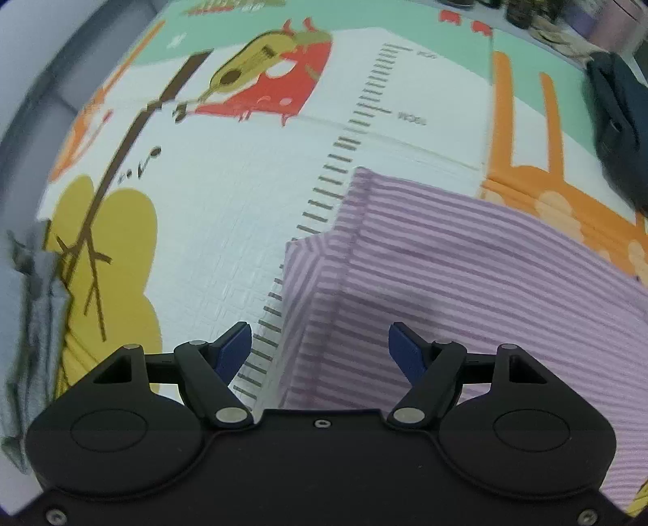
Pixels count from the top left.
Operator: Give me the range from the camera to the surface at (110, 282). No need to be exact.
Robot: 242 mm
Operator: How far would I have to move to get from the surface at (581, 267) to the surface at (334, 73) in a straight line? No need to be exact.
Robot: 309 mm
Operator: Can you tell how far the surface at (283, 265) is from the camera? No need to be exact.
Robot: 228 mm
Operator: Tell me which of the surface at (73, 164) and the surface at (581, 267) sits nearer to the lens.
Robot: The surface at (581, 267)
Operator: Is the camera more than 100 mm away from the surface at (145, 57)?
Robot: Yes
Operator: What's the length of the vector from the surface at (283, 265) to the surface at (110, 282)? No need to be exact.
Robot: 179 mm
